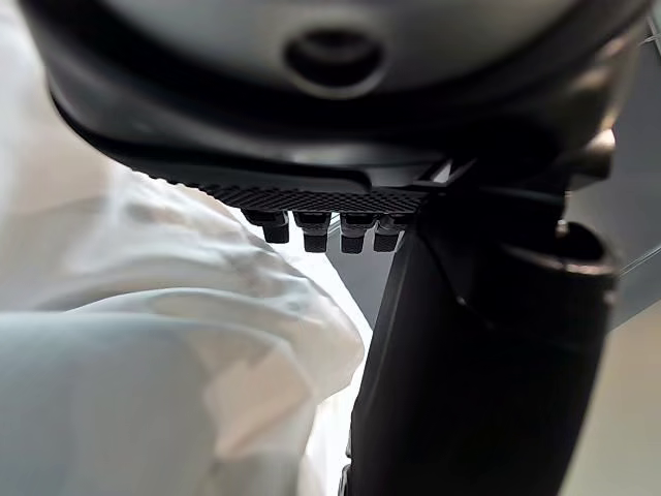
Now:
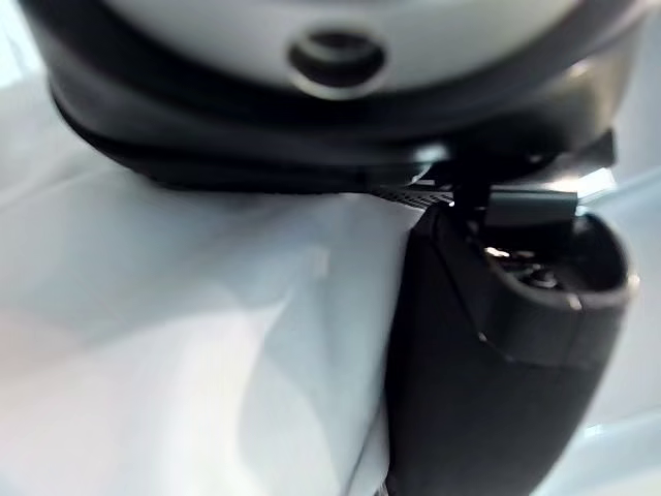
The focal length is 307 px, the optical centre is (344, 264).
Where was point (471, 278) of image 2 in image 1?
on the gripper
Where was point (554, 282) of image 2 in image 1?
on the gripper
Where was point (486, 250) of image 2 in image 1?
moved
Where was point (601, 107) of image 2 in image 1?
moved
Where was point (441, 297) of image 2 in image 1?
on the gripper
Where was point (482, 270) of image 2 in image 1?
on the gripper
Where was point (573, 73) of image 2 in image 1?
moved
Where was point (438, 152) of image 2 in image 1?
moved
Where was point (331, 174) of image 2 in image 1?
on the gripper
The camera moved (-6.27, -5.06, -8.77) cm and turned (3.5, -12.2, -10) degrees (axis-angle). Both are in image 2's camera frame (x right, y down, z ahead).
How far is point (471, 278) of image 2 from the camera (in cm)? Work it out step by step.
Match in image 1: it moves with the camera, so can't triangulate
Depth by eye ≈ 4.3 cm
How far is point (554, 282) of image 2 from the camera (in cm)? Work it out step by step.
Match in image 1: it moves with the camera, so can't triangulate
Depth by eye ≈ 4.2 cm
